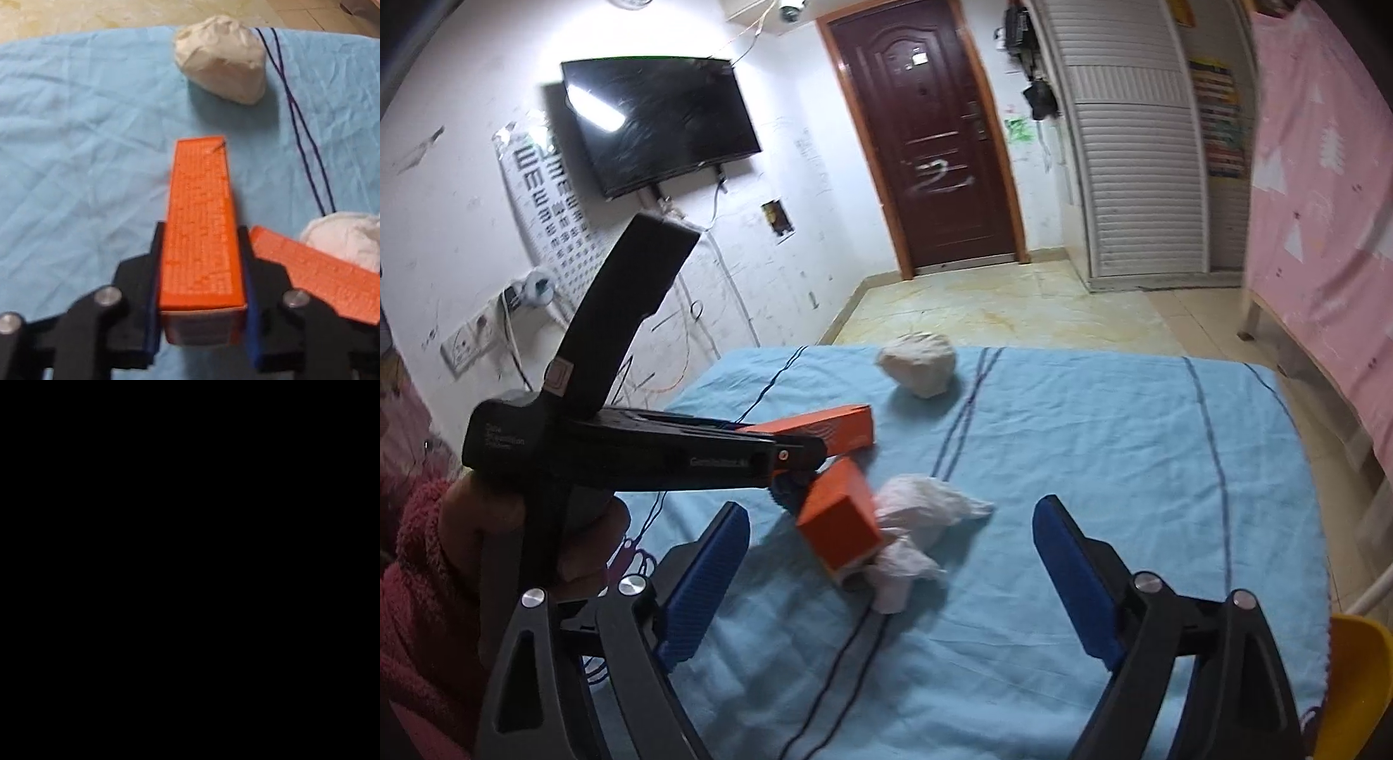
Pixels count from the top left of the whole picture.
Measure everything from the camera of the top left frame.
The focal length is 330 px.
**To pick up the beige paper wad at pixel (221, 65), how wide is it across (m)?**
Best guess: 0.056 m.

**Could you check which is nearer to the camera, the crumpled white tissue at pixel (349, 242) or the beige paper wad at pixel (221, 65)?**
Pretty sure it's the crumpled white tissue.

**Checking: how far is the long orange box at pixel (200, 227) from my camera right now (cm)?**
About 10.6 cm.

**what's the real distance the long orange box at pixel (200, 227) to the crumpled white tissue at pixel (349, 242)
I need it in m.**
Approximately 0.075 m.

